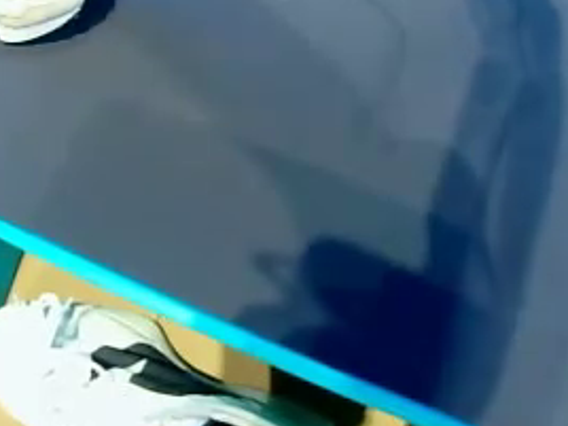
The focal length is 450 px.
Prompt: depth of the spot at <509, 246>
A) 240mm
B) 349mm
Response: B) 349mm

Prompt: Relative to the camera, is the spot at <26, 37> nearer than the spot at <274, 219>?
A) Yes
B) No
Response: B) No

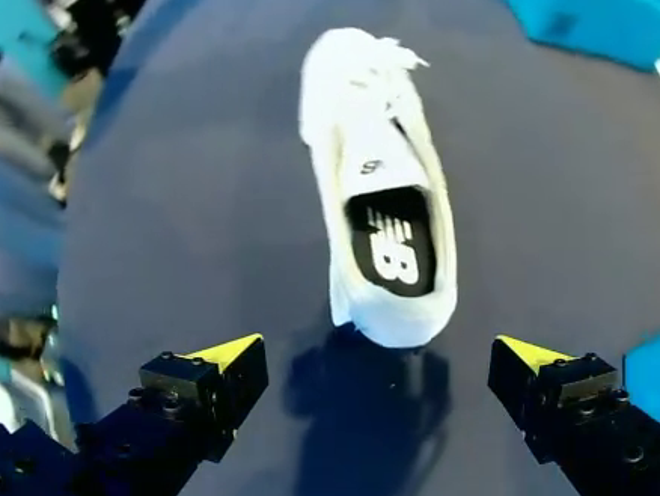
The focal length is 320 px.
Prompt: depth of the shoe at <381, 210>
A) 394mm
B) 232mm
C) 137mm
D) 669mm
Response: B) 232mm

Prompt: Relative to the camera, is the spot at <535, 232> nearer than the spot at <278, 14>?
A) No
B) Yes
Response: B) Yes

